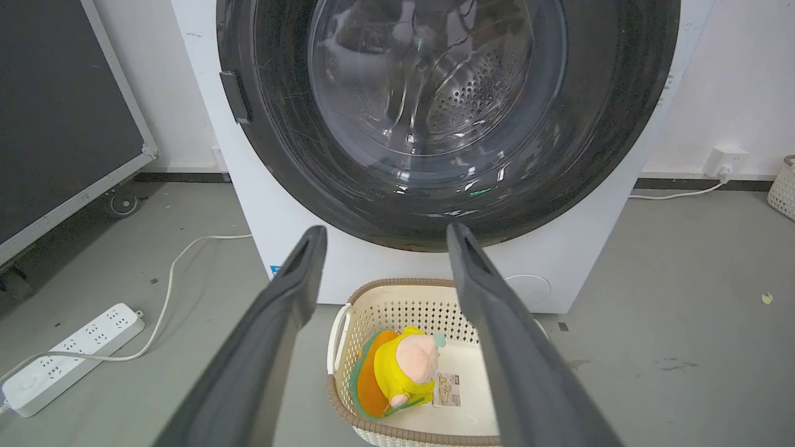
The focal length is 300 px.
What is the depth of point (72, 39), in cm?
75.8
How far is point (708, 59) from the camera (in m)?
0.76
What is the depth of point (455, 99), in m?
0.41
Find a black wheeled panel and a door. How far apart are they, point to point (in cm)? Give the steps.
Black wheeled panel: pixel (56, 117), depth ≈ 73.8 cm
Door: pixel (279, 136), depth ≈ 39.3 cm
Gap across the image ≈ 73.4 cm
Depth gap = 73.8 - 39.3 = 34.5 cm
Distance = √(gap across the image² + depth gap²) = √(73.4² + 34.5²) = 81.1 cm
